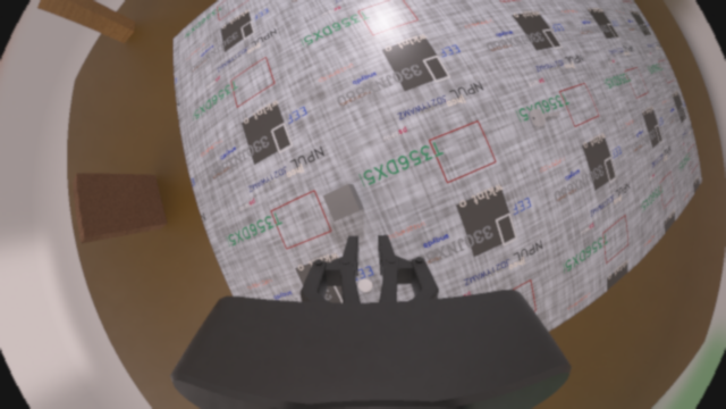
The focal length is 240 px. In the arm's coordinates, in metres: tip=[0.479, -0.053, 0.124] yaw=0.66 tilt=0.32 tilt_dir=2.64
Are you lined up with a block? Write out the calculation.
Block: at (343, 201)
Where the gripper would land: (381, 220)
Error right in the picture ≈ -0.038 m
Error up in the picture ≈ 0.024 m
Picture right, in the arm's axes = (cos(yaw), sin(yaw)) = (cos(0.66), sin(0.66)) = (0.790, 0.613)
Picture up, in the arm's axes = (-sin(yaw), cos(yaw)) = (-0.613, 0.790)
Move = error right · picture right + error up · picture up = -0.038 · (0.790, 0.613) + 0.024 · (-0.613, 0.790) = (-0.045, -0.004) m
Goal = tip + move = (0.479, -0.053) + (-0.045, -0.004) = (0.434, -0.057) m
Length of the move = √((-0.045)² + (-0.004)²) = 0.045 m
Lined up (within 0.02 m)? 0.045 ≥ 0.02, so no
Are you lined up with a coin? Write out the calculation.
Coin: at (365, 285)
Where the gripper would land: (381, 220)
Error right in the picture ≈ -0.020 m
Error up in the picture ≈ -0.083 m
Picture right, in the arm's axes = (cos(yaw), sin(yaw)) = (cos(0.66), sin(0.66)) = (0.790, 0.613)
Picture up, in the arm's axes = (-sin(yaw), cos(yaw)) = (-0.613, 0.790)
Move = error right · picture right + error up · picture up = -0.020 · (0.790, 0.613) + (-0.083) · (-0.613, 0.790) = (0.035, -0.078) m
Goal = tip + move = (0.479, -0.053) + (0.035, -0.078) = (0.514, -0.131) m
Length of the move = √(0.035² + (-0.078)²) = 0.085 m
Lined up (within 0.02 m)? 0.085 ≥ 0.02, so no
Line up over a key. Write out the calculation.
Key: at (539, 117)
Where the gripper would land: (381, 220)
Error right in the picture ≈ 0.217 m
Error up in the picture ≈ 0.129 m
Picture right, in the arm's axes = (cos(yaw), sin(yaw)) = (cos(0.66), sin(0.66)) = (0.790, 0.613)
Picture up, in the arm's axes = (-sin(yaw), cos(yaw)) = (-0.613, 0.790)
Move = error right · picture right + error up · picture up = 0.217 · (0.790, 0.613) + 0.129 · (-0.613, 0.790) = (0.092, 0.235) m
Goal = tip + move = (0.479, -0.053) + (0.092, 0.235) = (0.571, 0.182) m
Length of the move = √(0.092² + 0.235²) = 0.252 m
Lined up to begin with (within 0.02 m)? 0.252 ≥ 0.02, so no
